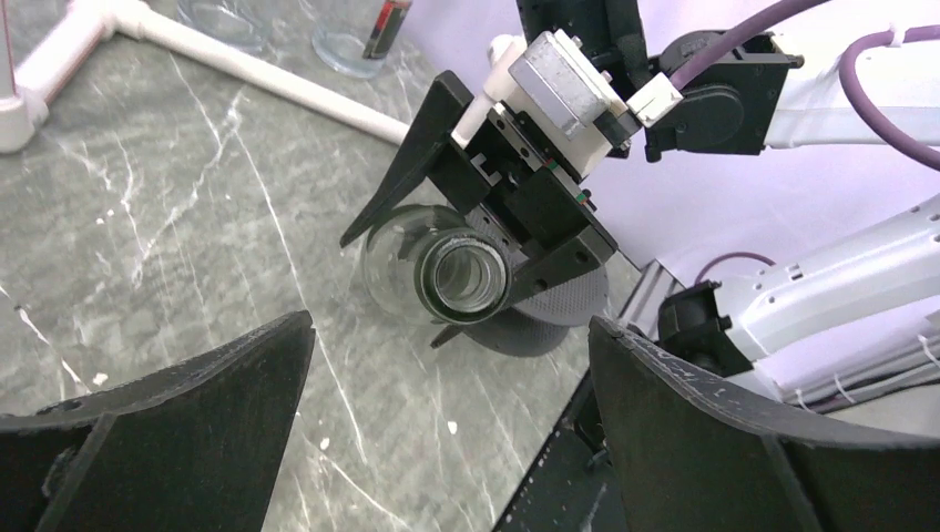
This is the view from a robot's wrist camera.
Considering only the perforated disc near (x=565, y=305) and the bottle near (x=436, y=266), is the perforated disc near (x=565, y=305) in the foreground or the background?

The background

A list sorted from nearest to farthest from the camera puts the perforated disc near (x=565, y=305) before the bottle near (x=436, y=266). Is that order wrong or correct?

Wrong

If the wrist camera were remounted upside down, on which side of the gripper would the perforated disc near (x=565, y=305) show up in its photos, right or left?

Left

